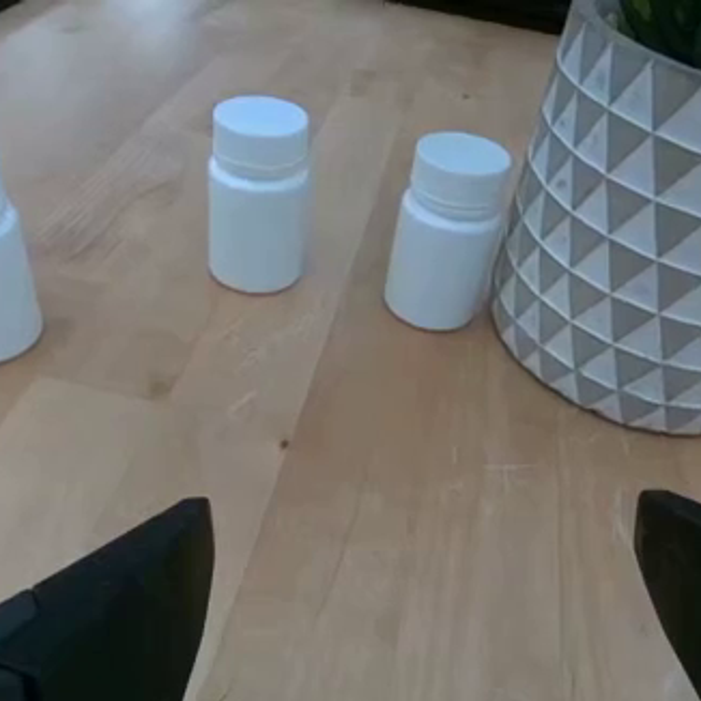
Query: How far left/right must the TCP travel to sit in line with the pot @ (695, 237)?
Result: Something like 92 millimeters right.
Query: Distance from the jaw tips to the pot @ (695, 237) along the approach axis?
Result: Around 118 millimeters forward.
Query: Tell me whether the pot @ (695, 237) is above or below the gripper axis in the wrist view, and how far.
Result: Moving 28 millimeters up aligns it.
